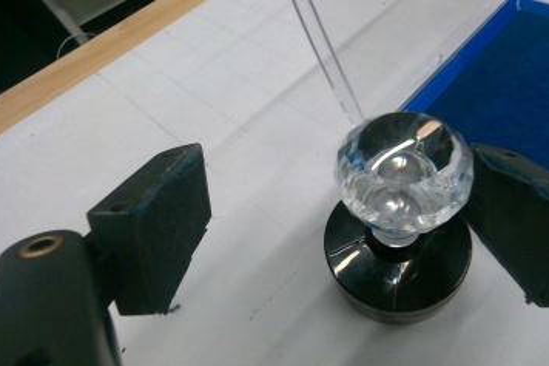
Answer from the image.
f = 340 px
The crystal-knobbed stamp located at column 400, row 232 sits 9 centimetres from the camera.
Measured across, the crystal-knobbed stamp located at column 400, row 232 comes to 5 centimetres.
